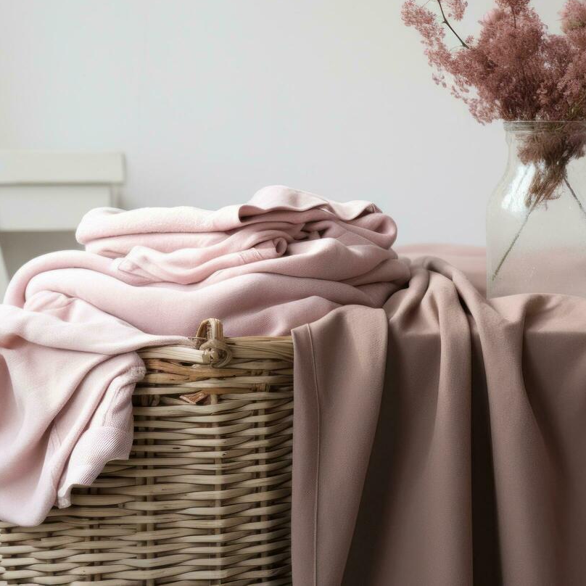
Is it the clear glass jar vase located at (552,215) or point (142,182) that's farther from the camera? Point (142,182).
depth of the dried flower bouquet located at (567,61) 4.7ft.
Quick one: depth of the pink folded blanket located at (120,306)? 4.4ft.
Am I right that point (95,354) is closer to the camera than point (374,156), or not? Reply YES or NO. YES.
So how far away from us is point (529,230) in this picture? 4.8ft.
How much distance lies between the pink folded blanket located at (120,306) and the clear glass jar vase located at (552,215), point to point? 1.6ft.
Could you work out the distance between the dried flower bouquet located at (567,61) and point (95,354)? 2.0ft.
